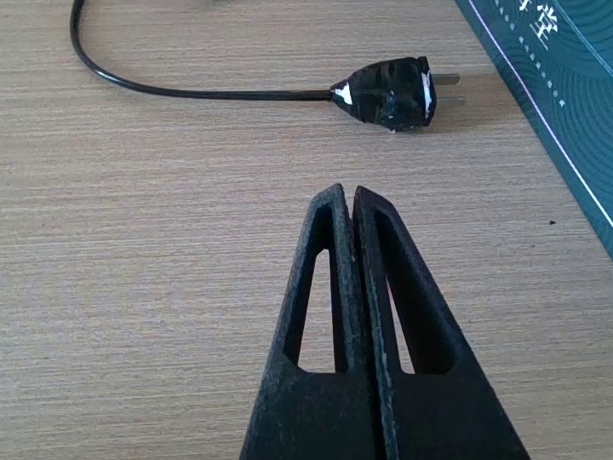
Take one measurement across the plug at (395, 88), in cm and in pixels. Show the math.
True size ≈ 2.9 cm
Endpoints: (390, 61), (403, 130)
Size in the image = √((403 - 390)² + (130 - 61)²) = 70 px
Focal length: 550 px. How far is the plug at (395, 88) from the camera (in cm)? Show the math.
Distance from the camera = focal length × true size / size in the image = 550 × 2.9 / 70 = 22.8 cm
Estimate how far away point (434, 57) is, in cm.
26.3
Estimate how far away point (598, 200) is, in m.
0.225
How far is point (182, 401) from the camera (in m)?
0.193
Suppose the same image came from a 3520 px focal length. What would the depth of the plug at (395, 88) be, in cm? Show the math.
Distance from the camera = focal length × true size / size in the image = 3520 × 2.9 / 70 = 145.8 cm
